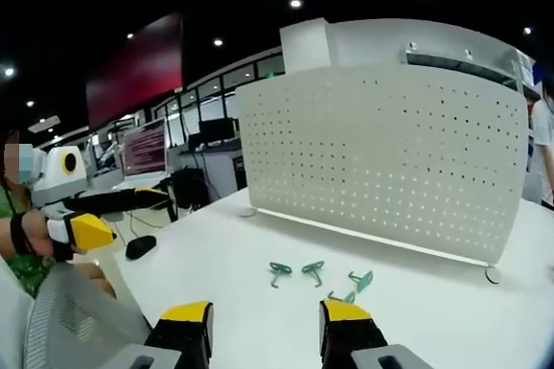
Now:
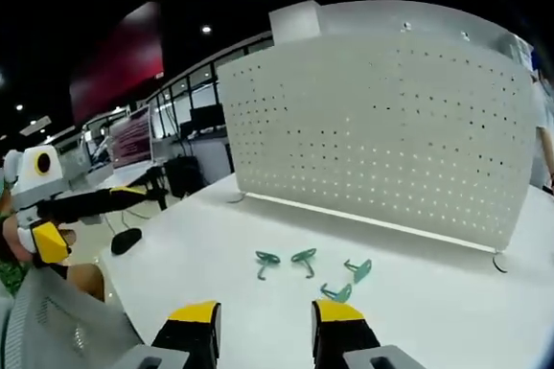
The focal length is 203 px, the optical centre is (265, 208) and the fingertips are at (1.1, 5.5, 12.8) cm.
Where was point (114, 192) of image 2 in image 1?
[139, 192]
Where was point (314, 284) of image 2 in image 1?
[322, 292]
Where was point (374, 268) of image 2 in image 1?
[375, 279]
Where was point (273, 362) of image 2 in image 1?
[284, 363]
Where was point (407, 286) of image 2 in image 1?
[406, 295]
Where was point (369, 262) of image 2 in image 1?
[370, 273]
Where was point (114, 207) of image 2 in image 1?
[139, 206]
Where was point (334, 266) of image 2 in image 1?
[340, 277]
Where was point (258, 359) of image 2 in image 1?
[270, 361]
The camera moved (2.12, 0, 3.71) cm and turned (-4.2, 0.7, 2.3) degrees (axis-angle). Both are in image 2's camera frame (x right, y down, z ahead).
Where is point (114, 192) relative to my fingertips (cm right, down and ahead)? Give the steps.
Same point in image 1: (139, 192)
Lens distortion: too large to triangulate
Depth ≈ 18.5 cm
Right of the camera ≈ -17.4 cm
Down from the camera ≈ -1.8 cm
From the fingertips = (right, down, depth) − fingertips = (-17.4, -1.8, 18.5) − (1.1, 5.5, 12.8) = (-18.5, -7.3, 5.7) cm
If I closed now, would that point be between the fingertips? no
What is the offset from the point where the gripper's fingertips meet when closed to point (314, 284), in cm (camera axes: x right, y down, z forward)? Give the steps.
Same point in image 1: (322, 292)
Lens distortion: too large to triangulate
Depth ≈ 27.7 cm
Right of the camera ≈ 7.2 cm
Down from the camera ≈ 11.2 cm
From the fingertips = (right, down, depth) − fingertips = (7.2, 11.2, 27.7) − (1.1, 5.5, 12.8) = (6.1, 5.7, 14.9) cm
If I closed now, would that point be between the fingertips? no
